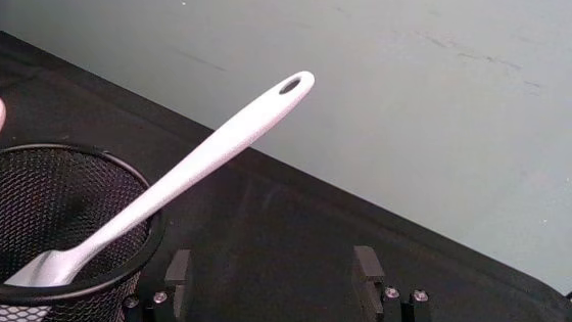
Input: What depth would a depth sensor at the camera report for the handle seen at [252, 122]?
Options: 0.168 m | 0.254 m | 0.584 m | 0.385 m
Output: 0.168 m
Input: How long is the handle seen at [252, 122] in actual size?
Options: 0.133 m | 0.189 m | 0.270 m
Output: 0.133 m
